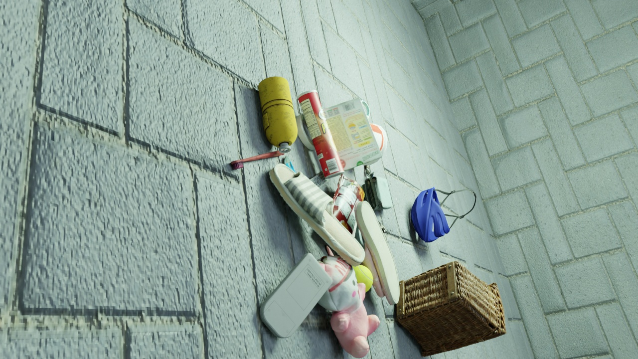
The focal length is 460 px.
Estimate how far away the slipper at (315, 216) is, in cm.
95.4
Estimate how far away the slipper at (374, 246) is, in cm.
111.0
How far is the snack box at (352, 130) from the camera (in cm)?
117.9
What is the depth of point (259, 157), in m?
0.917
